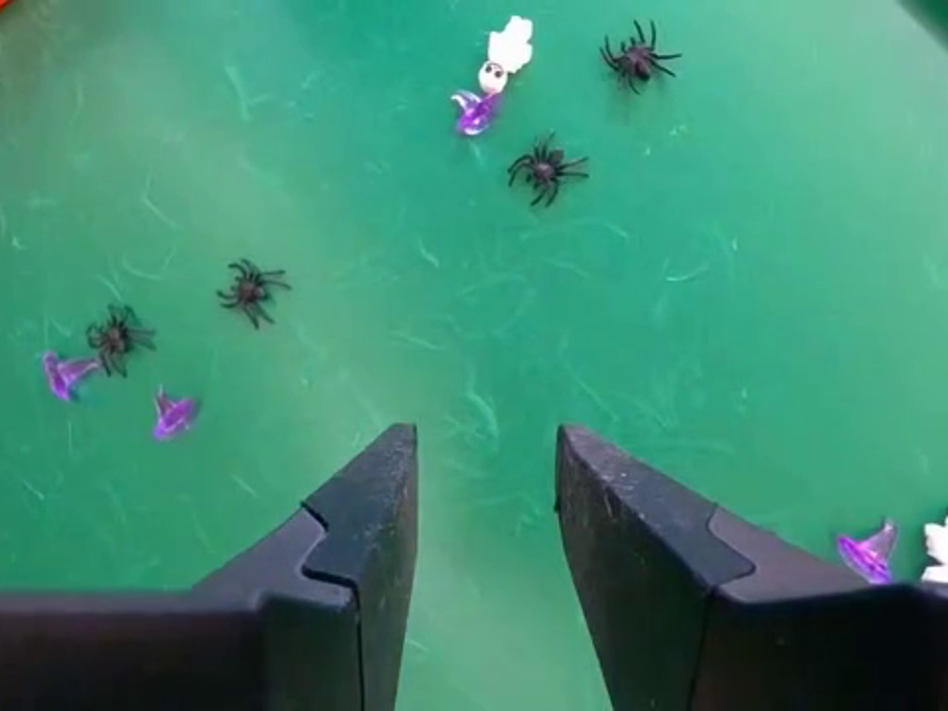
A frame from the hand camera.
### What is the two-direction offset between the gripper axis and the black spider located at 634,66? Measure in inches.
3.0 in to the right, 2.9 in up

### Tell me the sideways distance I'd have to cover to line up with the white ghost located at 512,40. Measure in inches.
0.9 in to the right

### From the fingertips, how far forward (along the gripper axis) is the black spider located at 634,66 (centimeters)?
~21.4 cm

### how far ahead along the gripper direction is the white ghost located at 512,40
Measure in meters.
~0.223 m

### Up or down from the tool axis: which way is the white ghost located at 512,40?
up

